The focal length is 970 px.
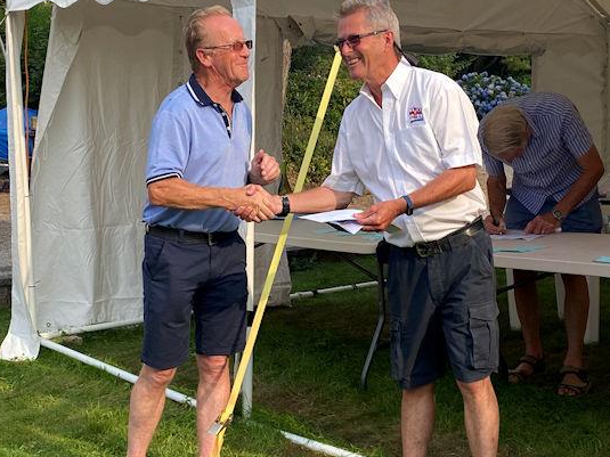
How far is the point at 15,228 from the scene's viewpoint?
559 centimetres

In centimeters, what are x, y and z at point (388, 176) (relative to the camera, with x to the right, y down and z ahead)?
(26, -16, 299)

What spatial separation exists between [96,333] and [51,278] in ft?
1.61

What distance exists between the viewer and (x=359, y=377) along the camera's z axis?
203 inches

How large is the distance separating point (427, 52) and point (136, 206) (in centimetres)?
250

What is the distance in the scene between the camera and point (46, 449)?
410 cm

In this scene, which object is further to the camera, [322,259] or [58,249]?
[322,259]

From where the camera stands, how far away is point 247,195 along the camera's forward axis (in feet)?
10.1

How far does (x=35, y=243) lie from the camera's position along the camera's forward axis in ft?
19.4

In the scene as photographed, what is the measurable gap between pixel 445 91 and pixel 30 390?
10.1ft

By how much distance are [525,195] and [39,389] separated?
2.67 metres

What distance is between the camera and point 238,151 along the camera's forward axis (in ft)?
10.9

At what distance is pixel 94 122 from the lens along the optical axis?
5.93m

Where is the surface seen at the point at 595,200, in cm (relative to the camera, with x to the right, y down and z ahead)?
(148, -14, 492)

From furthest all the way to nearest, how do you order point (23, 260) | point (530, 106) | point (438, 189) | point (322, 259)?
point (322, 259) > point (23, 260) > point (530, 106) > point (438, 189)

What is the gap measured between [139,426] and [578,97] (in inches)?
201

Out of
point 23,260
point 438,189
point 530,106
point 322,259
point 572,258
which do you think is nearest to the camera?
point 438,189

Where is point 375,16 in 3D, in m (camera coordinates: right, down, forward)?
(0.21, -0.64, 2.93)

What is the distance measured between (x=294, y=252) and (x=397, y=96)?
5.71 m

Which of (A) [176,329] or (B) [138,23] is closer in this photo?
(A) [176,329]

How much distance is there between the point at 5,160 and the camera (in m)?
15.5

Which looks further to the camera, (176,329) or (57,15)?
(57,15)

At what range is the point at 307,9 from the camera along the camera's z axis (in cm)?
623
